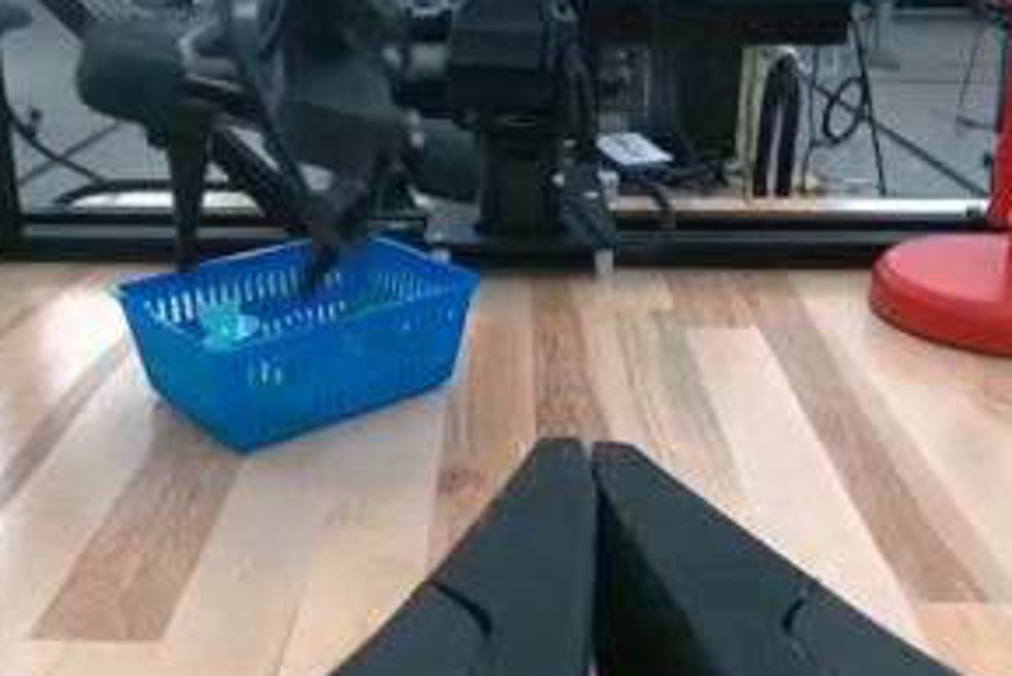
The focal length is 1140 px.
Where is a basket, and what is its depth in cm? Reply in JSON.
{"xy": [351, 352], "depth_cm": 52.6}
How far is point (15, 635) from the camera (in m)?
0.39
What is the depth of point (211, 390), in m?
0.50
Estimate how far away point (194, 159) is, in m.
0.51
